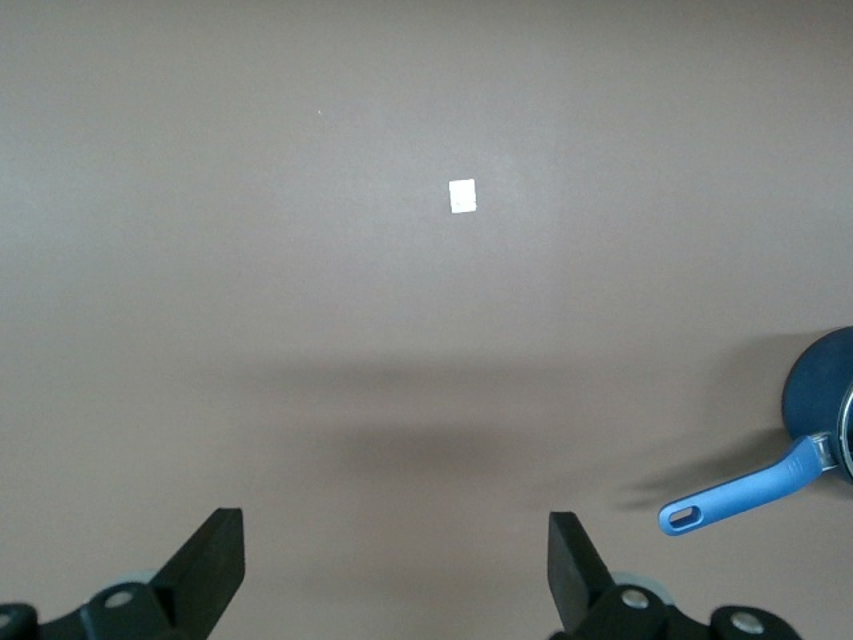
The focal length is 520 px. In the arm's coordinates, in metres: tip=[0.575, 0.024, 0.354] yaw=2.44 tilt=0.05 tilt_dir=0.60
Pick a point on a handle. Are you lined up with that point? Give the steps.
Handle: at (804, 460)
Going straight down, the gripper lands at: (425, 336)
Offset right in the picture ≈ 0.332 m
Offset up in the picture ≈ -0.103 m
Picture right, in the arm's axes = (cos(yaw), sin(yaw)) = (cos(2.44), sin(2.44)) = (-0.764, 0.645)
Picture up, in the arm's axes = (-sin(yaw), cos(yaw)) = (-0.645, -0.764)
Move = offset right * picture right + offset up * picture up = 0.332 * (-0.764, 0.645) + (-0.103) * (-0.645, -0.764) = (-0.187, 0.293) m
Goal = tip + move = (0.575, 0.024) + (-0.187, 0.293) = (0.388, 0.317) m
Distance to move = sqrt((-0.187)^2 + 0.293^2) = 0.348 m
Lined up (within 0.02 m)? 0.348 >= 0.02, so no
